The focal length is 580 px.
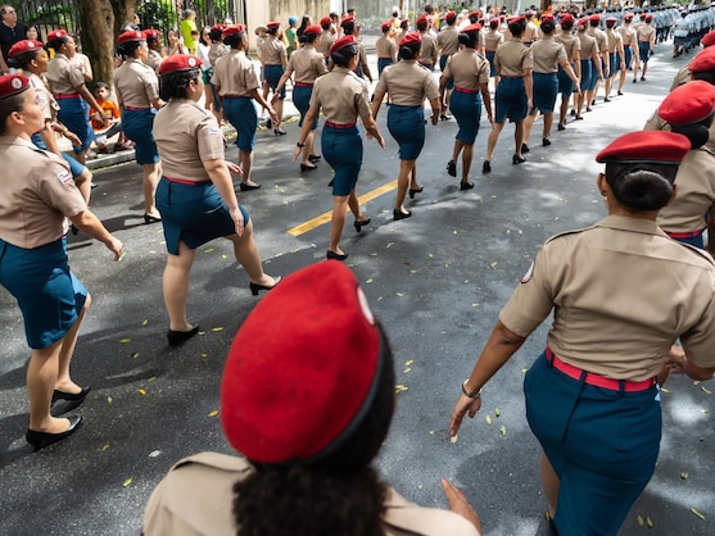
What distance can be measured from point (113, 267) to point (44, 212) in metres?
2.76

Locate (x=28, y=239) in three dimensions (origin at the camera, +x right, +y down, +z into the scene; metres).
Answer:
(-1.81, -0.16, 3.22)

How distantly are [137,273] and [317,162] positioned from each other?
13.7 ft

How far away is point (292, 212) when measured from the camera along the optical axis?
7.26 meters

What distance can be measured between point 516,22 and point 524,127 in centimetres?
180

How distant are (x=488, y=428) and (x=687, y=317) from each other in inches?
74.9

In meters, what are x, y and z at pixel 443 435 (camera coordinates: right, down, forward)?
(0.54, 1.06, 3.64)

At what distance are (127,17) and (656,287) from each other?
12.2m

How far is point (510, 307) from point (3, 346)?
4.05 meters

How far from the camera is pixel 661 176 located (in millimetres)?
2085

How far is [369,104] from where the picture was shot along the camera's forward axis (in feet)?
19.3

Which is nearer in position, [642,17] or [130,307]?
[130,307]

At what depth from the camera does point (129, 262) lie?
5.98 meters

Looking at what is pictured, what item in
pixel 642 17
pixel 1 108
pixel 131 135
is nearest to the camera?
pixel 1 108

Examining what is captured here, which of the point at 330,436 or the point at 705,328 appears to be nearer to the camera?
the point at 330,436

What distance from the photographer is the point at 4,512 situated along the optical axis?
312 cm

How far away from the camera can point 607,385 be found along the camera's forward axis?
7.00ft

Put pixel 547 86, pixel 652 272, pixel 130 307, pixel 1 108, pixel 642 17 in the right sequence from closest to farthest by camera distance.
pixel 652 272 < pixel 1 108 < pixel 130 307 < pixel 547 86 < pixel 642 17

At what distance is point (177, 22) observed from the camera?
1684 centimetres

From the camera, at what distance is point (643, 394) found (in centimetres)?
214

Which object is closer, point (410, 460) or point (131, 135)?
point (410, 460)

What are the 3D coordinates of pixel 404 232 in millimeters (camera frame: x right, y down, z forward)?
(549, -407, 6664)

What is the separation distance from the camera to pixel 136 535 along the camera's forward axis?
2.98 m
